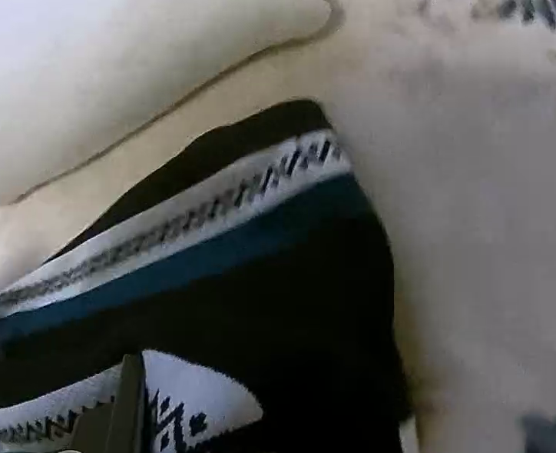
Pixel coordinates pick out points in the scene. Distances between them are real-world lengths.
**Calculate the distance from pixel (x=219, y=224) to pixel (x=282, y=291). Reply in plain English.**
A straight line from pixel (x=219, y=224) to pixel (x=282, y=291) would be 3 cm long.

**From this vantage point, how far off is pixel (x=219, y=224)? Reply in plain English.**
Looking through the camera, pixel (x=219, y=224) is about 13 cm away.

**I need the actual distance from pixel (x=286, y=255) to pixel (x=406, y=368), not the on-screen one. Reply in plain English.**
distance from pixel (x=286, y=255) to pixel (x=406, y=368) is roughly 4 cm

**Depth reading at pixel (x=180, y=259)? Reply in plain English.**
The camera sees pixel (x=180, y=259) at a depth of 13 cm.

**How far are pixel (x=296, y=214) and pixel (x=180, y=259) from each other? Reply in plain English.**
Between pixel (x=296, y=214) and pixel (x=180, y=259), the distance is 3 cm.

